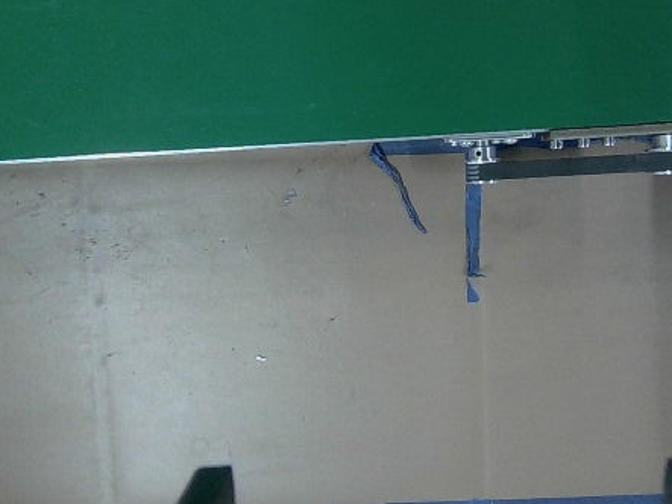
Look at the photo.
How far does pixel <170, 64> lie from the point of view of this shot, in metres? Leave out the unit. 0.386
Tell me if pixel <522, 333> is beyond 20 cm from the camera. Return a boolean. true
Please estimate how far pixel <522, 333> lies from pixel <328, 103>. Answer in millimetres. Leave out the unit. 198
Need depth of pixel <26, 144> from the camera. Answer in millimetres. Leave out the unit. 396
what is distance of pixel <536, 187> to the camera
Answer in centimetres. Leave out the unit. 44.4
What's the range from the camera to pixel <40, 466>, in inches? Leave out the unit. 19.5
